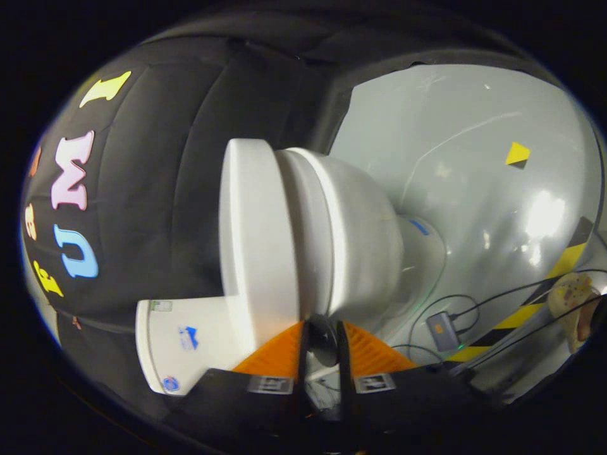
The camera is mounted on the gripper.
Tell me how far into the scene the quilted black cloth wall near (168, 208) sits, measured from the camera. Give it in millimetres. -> 686 mm
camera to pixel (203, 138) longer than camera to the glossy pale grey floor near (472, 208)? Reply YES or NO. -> YES
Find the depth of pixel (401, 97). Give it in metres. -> 0.426 m
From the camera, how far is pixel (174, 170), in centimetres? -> 62.3 cm
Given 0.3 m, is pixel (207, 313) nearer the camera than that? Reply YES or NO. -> NO
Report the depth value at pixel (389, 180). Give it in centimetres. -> 48.3 cm
